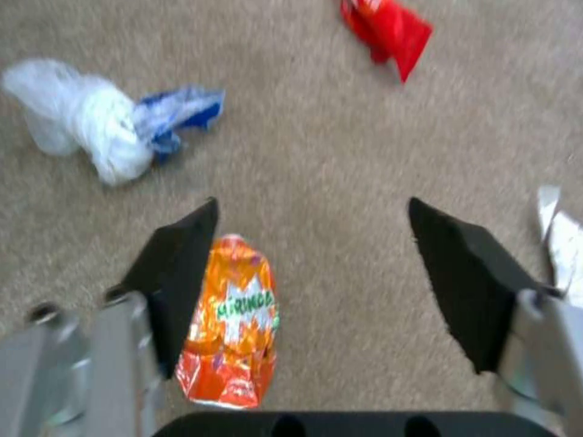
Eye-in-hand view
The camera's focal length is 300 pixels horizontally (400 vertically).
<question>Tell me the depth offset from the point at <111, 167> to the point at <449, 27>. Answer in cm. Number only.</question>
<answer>17.3</answer>
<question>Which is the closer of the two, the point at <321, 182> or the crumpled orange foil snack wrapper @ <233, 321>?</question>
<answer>crumpled orange foil snack wrapper @ <233, 321></answer>
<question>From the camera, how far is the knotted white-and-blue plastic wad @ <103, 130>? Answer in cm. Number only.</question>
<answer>26.6</answer>
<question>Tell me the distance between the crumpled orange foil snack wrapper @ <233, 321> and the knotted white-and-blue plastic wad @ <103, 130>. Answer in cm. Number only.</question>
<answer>18.1</answer>
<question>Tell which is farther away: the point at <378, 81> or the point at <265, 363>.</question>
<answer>point at <378, 81></answer>
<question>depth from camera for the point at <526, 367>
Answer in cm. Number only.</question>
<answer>7.8</answer>
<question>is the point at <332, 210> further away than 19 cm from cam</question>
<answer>yes</answer>
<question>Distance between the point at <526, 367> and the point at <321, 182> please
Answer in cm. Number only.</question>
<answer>24.8</answer>
